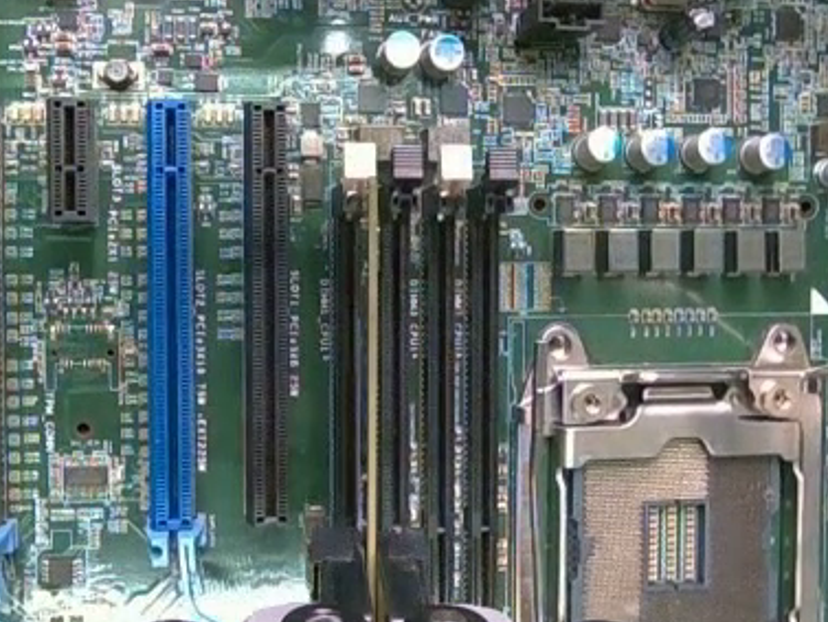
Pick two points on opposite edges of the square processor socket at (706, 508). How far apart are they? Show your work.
True size ≈ 7.2 cm
Opposite edges: (534, 508), (822, 508)
Size in the image = 822 − 534 = 288 px
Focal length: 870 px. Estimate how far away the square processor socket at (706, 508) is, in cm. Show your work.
Depth = focal length × true size / size in the image = 870 × 7.2 / 288 = 21.8 cm
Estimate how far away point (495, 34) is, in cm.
20.0
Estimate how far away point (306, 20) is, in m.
0.195
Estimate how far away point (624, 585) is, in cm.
20.4
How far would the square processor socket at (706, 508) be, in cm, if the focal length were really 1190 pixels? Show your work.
Depth = focal length × true size / size in the image = 1190 × 7.2 / 288 = 29.8 cm
